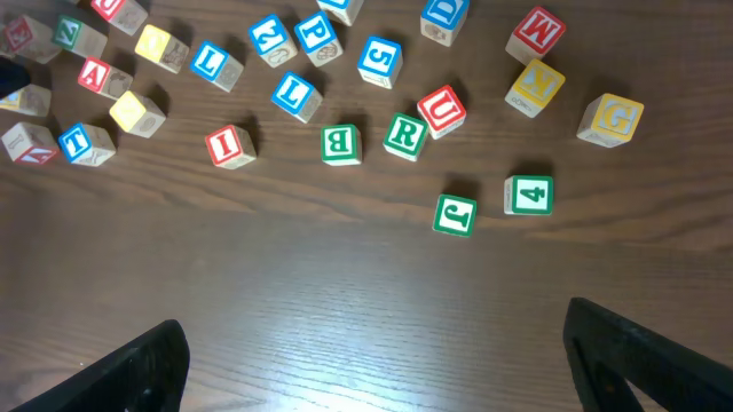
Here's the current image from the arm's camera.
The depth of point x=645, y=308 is 300mm.
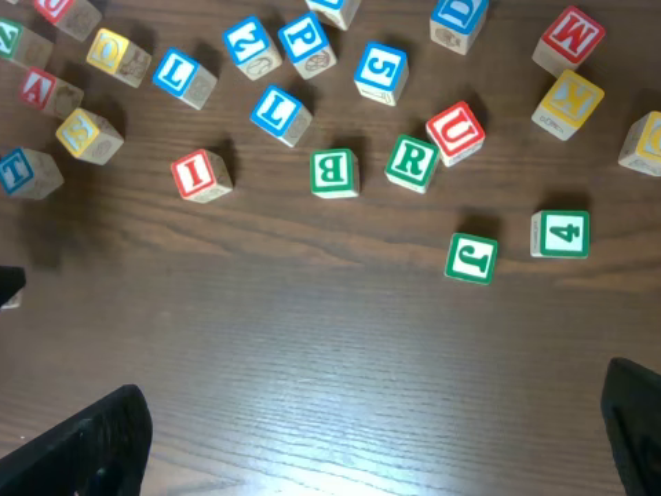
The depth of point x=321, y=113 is 352mm.
